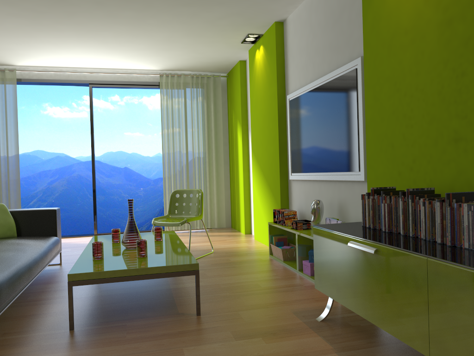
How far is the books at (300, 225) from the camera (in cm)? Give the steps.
Opposite edges: (291, 225), (311, 224)
Actual span ≈ 18.8 cm
Span in pixels = √((311 − 291)² + (225 − 224)²) = 20 px
Focal length ≈ 410 px
Depth = focal length × actual span / span in pixels = 410 × 18.8 / 20 = 385.4 cm
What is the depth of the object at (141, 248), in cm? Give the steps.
Opposite edges: (141, 239), (142, 257)
Actual span ≈ 13.5 cm
Span in pixels = √((142 − 141)² + (257 − 239)²) = 18 px
Depth = focal length × actual span / span in pixels = 410 × 13.5 / 18 = 307.5 cm
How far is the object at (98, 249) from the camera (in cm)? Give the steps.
Opposite edges: (97, 241), (97, 259)
Actual span ≈ 13.2 cm
Span in pixels = 259 − 241 = 18 px
Depth = focal length × actual span / span in pixels = 410 × 13.2 / 18 = 300.7 cm
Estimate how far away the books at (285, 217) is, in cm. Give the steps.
Opposite edges: (273, 217), (297, 217)
Actual span ≈ 25.4 cm
Span in pixels = 297 − 273 = 24 px
Depth = focal length × actual span / span in pixels = 410 × 25.4 / 24 = 433.9 cm
